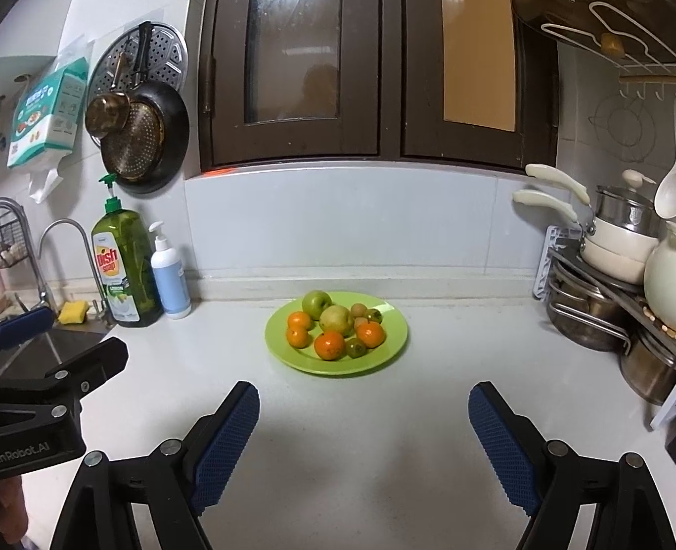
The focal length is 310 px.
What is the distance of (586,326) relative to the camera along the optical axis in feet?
1.276

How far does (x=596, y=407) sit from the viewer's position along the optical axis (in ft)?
0.916

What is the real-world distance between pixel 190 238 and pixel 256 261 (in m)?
0.150

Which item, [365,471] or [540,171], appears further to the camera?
[540,171]

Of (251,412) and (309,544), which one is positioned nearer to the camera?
(251,412)

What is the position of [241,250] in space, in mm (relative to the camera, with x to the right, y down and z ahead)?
(-191, -50, 578)

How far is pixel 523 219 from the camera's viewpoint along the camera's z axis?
52.3cm

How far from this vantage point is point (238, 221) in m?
0.554

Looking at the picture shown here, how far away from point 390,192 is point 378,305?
7.99 inches

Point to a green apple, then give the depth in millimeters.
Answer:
(316, 303), 497 millimeters

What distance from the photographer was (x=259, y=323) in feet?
1.716

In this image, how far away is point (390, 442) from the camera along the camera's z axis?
0.954 ft

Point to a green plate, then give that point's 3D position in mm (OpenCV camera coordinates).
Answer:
[394, 348], at (80, 104, 418)

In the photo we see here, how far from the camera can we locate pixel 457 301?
1.884 feet

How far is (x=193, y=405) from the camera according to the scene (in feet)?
1.120

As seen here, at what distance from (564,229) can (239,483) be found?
2.239ft

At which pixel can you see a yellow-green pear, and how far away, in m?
(336, 319), 0.449 m

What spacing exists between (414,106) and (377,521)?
639 mm

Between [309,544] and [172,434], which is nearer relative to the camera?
[309,544]

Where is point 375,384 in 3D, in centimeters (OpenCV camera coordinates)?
(4.8, 14.3, 37.8)
